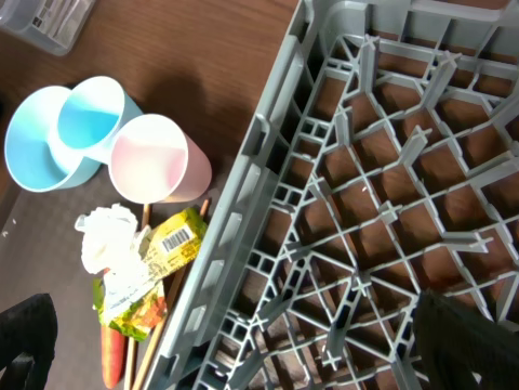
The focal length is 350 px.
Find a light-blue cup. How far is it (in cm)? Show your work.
Location: (100, 107)
Edges: (74, 150), (119, 83)
Apparent span = sqrt((119 - 74)**2 + (150 - 83)**2) = 81 px
Physical span ~ 7.9 cm
Depth = focal length * physical span / apparent span = 350 * 7.9 / 81 = 34.1 cm
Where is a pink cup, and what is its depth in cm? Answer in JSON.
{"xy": [159, 169], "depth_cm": 33.5}
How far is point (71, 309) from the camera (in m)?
0.399
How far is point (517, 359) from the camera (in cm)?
6.0
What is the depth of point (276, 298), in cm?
30.6
